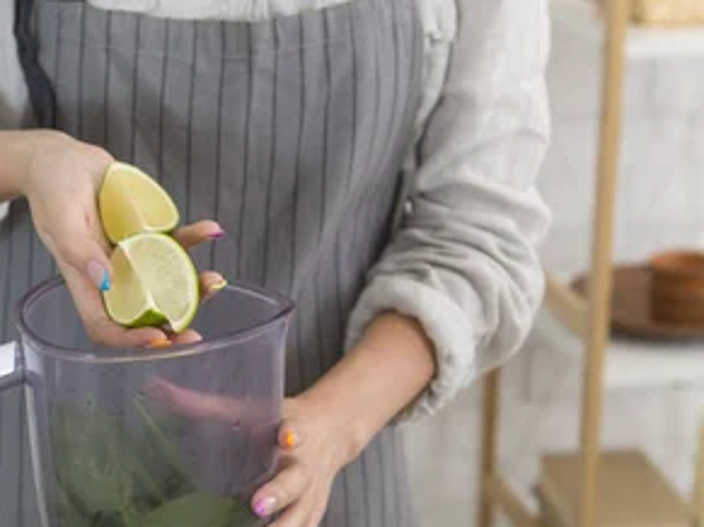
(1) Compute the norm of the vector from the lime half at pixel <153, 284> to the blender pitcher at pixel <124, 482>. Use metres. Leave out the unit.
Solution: 0.11
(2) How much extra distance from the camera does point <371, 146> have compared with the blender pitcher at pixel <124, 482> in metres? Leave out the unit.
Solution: 0.43
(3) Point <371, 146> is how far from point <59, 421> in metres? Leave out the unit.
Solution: 0.49
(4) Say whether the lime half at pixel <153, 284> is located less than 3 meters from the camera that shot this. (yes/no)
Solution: yes
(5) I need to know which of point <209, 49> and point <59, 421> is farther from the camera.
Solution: point <209, 49>
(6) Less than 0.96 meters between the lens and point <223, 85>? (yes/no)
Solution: no
